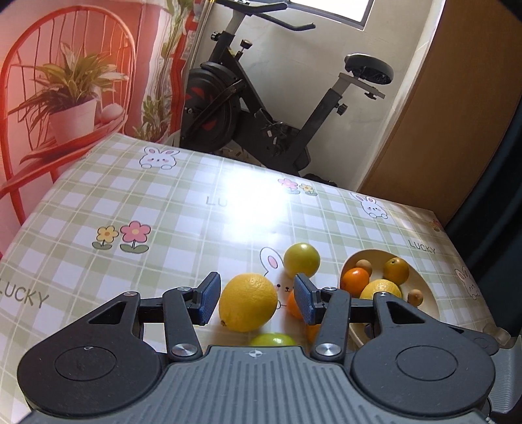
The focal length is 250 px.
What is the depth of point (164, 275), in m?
0.260
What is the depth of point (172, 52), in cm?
74.8
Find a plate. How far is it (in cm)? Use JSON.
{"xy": [427, 294], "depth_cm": 31.0}
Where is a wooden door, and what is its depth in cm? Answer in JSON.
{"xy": [440, 114], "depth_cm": 46.3}
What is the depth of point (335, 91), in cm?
83.9
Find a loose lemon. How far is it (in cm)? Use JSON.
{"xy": [248, 302], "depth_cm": 21.1}
